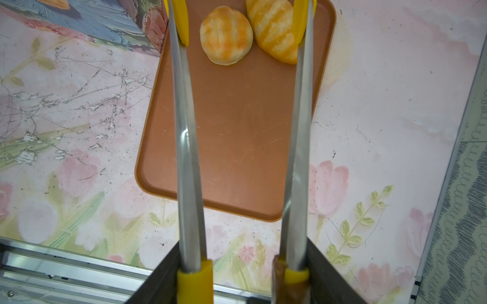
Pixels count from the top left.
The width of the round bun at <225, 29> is 3.1 in.
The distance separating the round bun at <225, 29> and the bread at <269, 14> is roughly 2.8 in.
